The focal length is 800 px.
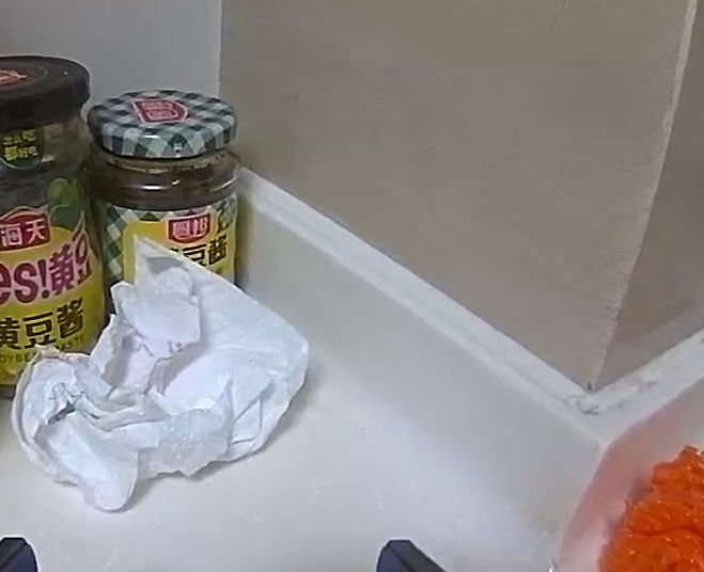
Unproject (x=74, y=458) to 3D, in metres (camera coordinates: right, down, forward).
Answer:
(-0.091, 0.056, 0.247)

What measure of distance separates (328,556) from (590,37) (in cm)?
17.8

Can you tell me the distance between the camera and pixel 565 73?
0.731 feet

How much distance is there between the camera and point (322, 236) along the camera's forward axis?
12.62 inches

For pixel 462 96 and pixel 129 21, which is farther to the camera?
pixel 129 21

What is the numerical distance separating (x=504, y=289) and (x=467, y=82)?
0.07 meters

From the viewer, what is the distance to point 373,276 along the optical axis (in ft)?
0.98

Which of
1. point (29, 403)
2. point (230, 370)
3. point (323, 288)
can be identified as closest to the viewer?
point (29, 403)

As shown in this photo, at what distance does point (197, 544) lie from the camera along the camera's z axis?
0.801 feet

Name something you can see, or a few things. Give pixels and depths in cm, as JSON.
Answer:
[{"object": "crumpled white tissue", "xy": [159, 390], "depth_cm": 26.7}]

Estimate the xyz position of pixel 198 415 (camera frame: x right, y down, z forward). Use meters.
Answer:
(-0.051, 0.043, 0.259)

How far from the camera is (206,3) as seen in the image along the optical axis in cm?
34.4

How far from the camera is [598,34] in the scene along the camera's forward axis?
0.691 ft

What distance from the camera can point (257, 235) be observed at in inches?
13.66

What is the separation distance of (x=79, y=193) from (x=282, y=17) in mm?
113

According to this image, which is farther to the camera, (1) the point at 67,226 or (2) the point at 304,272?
(2) the point at 304,272

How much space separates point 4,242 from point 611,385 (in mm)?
209

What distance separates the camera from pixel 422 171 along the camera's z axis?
0.28m
